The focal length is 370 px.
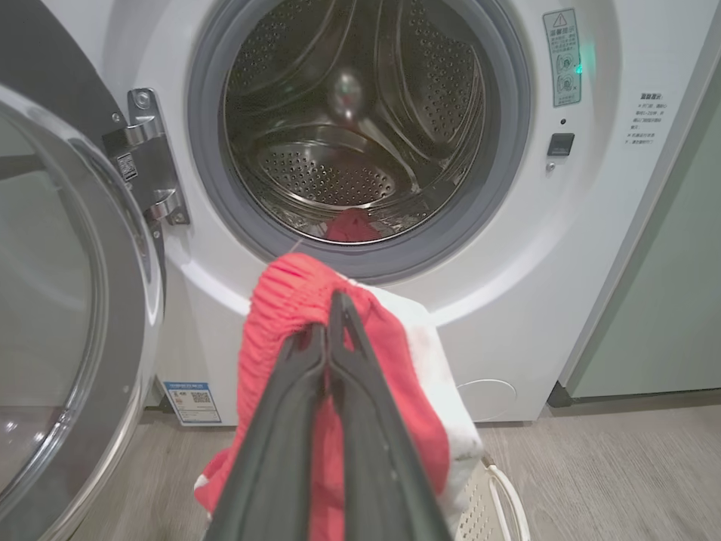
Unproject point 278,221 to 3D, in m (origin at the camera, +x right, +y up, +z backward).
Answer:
(-0.097, 0.058, -0.434)

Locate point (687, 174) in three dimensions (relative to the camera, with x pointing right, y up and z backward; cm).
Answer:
(33.7, 9.9, -39.0)

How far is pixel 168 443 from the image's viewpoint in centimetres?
64.2

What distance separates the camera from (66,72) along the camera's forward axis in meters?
0.243

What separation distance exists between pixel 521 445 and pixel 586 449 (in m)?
0.106

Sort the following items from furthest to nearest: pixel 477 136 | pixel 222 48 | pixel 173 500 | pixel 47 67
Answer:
pixel 173 500 → pixel 477 136 → pixel 222 48 → pixel 47 67

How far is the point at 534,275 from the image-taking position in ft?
1.486

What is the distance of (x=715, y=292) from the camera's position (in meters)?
0.496

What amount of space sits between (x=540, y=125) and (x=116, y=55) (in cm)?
39.4

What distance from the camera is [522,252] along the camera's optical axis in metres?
0.451

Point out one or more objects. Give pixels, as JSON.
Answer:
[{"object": "garment", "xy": [294, 307]}]

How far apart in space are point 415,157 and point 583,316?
0.310m

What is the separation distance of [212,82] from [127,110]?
0.285 feet

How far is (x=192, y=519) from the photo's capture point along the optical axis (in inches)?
21.25

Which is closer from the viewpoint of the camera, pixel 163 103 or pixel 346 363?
pixel 346 363

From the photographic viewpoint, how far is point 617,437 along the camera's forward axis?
2.148ft

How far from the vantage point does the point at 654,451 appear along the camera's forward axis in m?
0.633

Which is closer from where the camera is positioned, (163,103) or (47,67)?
(47,67)
